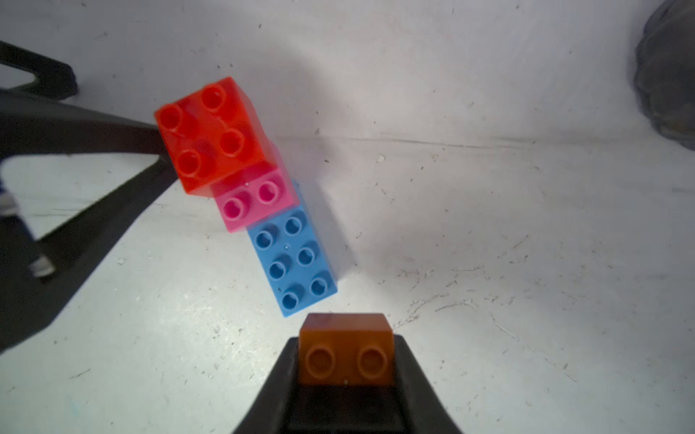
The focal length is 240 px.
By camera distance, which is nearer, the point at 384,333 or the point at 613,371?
the point at 384,333

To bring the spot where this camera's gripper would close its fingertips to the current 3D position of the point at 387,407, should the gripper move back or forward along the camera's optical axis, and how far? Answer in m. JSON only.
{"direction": "back", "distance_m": 0.026}

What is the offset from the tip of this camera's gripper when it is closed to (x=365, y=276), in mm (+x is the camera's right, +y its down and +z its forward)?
(13, -14, 54)

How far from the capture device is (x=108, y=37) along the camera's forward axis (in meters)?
0.144

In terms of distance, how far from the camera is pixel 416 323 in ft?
0.493

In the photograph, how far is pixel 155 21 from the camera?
0.474 feet

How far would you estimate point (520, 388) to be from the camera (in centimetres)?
15.3

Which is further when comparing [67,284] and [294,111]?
[294,111]

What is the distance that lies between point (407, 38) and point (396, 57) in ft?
0.042

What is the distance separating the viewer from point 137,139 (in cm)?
8.8

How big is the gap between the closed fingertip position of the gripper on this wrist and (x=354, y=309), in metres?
0.055

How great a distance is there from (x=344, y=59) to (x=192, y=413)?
219 millimetres

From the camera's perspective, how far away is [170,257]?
0.145 meters

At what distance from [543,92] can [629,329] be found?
5.92 inches

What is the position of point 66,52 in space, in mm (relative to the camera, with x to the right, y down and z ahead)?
(-163, -87, 143)

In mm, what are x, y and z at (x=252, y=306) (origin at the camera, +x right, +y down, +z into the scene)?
(-55, 53, 147)

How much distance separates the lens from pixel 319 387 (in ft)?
0.249

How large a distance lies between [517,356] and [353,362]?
136 mm

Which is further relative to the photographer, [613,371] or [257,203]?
[613,371]

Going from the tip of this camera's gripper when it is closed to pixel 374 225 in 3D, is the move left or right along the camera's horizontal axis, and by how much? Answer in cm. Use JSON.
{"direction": "right", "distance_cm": 1.9}

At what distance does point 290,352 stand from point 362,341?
0.084 ft

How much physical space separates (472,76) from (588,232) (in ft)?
0.382

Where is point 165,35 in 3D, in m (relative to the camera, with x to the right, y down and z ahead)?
(-0.106, -0.098, 0.145)

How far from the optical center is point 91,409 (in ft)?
0.474

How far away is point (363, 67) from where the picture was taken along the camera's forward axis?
0.148 m
